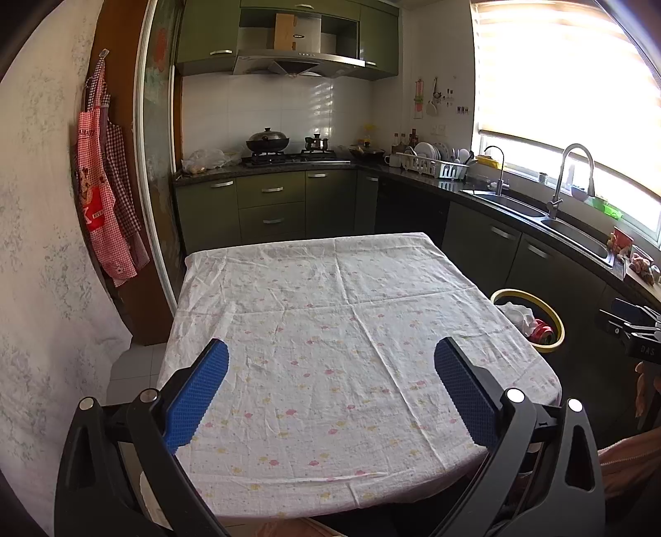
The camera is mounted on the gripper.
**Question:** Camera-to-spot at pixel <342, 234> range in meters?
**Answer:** 1.94 m

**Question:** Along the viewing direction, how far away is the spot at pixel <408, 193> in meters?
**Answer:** 1.32 m

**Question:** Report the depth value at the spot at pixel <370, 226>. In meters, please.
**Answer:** 1.75 m

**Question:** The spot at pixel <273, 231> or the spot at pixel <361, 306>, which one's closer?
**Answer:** the spot at pixel <361, 306>

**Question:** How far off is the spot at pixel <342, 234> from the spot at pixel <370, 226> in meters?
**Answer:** 0.27 m

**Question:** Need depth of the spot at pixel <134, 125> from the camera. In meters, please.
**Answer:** 0.63 m

